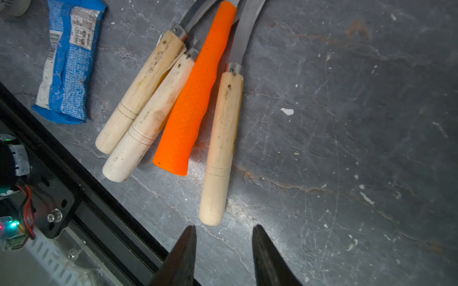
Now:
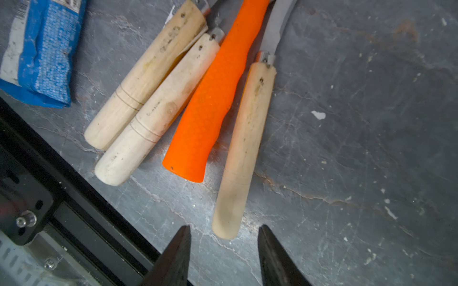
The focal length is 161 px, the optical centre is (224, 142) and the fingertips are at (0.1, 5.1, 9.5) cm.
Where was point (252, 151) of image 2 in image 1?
[227, 147]
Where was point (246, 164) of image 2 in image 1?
[221, 157]
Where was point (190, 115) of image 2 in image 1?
[172, 119]
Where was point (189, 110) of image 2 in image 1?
[172, 116]
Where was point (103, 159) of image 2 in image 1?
[108, 160]
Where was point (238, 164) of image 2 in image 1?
[215, 158]
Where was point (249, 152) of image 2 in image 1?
[223, 147]
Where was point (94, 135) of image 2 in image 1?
[102, 142]
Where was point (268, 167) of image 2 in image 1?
[247, 161]
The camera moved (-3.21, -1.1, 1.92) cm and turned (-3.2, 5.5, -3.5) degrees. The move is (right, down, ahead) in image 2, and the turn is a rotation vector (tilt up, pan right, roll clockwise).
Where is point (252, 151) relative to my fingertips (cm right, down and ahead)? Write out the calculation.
Match in image 1: (227, 147)
Lens distortion: small
Without the rotation = (227, 147) rotated by (3.2, -5.5, 3.5) degrees = (211, 138)
Shift in x = 211 − 252 = -41 px
Pixels from centre = 211 − 224 = -13 px
Depth = (focal length × move right − pixels from centre × move ahead) ÷ shift = (161 × (-3.21) − (-13) × 1.92) ÷ (-41) = (-516.81 − (-24.96)) ÷ (-41) = -491.85 ÷ (-41) = 12.0 cm
Right of the camera = (x − centre x) × depth ÷ focal length = (252 − 224) × 12.0 ÷ 161 = 2.1 cm
Down from the camera = (y − centre y) × depth ÷ focal length = (151 − 142) × 12.0 ÷ 161 = 0.7 cm
Offset = (right, down, depth) − fingertips = (2.1, 0.7, 12.0) − (0.1, 5.1, 9.5) = (2.0, -4.4, 2.5) cm
Between the fingers? no
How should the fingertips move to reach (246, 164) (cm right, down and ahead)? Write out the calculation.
Match in image 1: (221, 157)
Lens distortion: small
Without the rotation = (221, 157) rotated by (3.2, -5.5, 3.5) degrees = (205, 147)
Shift in x = 205 − 246 = -41 px
Pixels from centre = 205 − 224 = -19 px
Depth = (focal length × move right − pixels from centre × move ahead) ÷ shift = (161 × (-3.21) − (-19) × 1.92) ÷ (-41) = (-516.81 − (-36.48)) ÷ (-41) = -480.33 ÷ (-41) = 11.7 cm
Right of the camera ≈ 1.6 cm
Down from the camera ≈ 1.4 cm
Offset = (right, down, depth) − fingertips = (1.6, 1.4, 11.7) − (0.1, 5.1, 9.5) = (1.5, -3.7, 2.2) cm
Between the fingers? no
